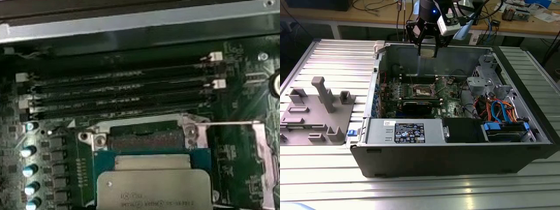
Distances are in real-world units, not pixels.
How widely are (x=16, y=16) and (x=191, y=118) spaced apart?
7.13 inches

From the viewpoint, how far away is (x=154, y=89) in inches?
12.62

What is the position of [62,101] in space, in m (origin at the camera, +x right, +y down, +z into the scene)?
(-0.061, -0.003, 0.320)

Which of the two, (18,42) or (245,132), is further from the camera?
(245,132)

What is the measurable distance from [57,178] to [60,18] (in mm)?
175

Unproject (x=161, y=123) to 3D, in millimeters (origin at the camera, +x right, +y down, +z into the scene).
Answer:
(17, 14, 321)

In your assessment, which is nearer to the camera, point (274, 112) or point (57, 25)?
point (57, 25)

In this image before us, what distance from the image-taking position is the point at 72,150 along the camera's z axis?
323 mm

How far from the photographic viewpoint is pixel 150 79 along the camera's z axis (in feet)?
1.050

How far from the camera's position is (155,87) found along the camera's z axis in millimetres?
320

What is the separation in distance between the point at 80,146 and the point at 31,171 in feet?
0.134

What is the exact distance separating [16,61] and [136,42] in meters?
0.099

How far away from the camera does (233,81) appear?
1.058 ft

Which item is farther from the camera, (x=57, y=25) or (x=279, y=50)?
(x=279, y=50)

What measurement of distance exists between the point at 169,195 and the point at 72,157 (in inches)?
7.13

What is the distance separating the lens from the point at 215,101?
321 millimetres

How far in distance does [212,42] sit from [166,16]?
0.153 metres

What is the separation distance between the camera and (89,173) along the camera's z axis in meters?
0.322

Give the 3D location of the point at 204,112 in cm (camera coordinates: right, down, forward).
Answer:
(5.0, 0.5, 32.2)

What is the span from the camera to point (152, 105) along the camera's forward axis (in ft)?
1.053

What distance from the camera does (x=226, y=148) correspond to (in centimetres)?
32.3
